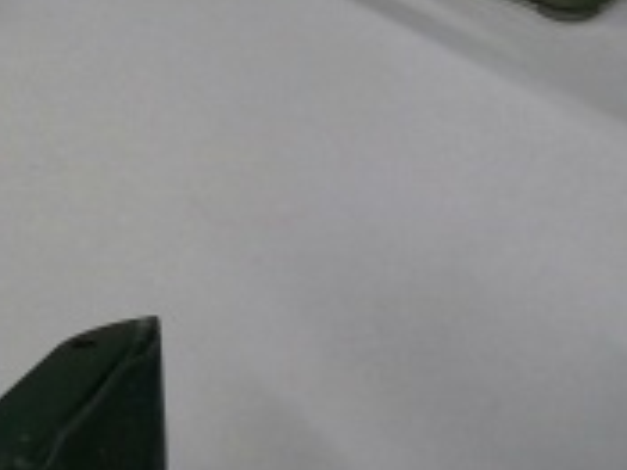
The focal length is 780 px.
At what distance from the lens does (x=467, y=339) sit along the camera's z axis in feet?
0.492

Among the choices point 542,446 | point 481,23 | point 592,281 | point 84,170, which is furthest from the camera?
point 481,23

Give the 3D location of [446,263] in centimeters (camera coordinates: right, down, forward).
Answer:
(2.8, 0.6, 16.4)

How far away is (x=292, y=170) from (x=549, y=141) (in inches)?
2.46

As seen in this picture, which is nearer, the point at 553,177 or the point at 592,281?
the point at 592,281

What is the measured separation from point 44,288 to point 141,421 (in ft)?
0.316

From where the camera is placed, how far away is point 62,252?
0.181 m

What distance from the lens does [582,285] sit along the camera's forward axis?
15.6 cm

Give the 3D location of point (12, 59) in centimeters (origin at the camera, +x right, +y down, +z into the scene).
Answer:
(-8.8, -5.1, 24.0)

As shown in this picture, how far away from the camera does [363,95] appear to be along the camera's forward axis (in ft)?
0.680

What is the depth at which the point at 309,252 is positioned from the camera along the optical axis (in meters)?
0.171

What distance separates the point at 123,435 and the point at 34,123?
15.4cm

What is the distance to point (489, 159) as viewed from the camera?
0.607 ft

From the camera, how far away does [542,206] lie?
17.3 centimetres

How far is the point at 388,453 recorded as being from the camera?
0.135m

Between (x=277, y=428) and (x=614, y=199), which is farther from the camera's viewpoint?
(x=614, y=199)

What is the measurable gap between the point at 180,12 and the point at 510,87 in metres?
0.105

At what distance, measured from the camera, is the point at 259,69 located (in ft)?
0.725

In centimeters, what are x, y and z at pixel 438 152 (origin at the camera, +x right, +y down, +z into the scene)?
(3.0, -2.0, 18.9)

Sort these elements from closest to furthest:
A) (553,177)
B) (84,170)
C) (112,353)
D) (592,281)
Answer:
(112,353)
(592,281)
(553,177)
(84,170)

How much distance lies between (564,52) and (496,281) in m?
0.084

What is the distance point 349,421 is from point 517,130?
0.089 meters
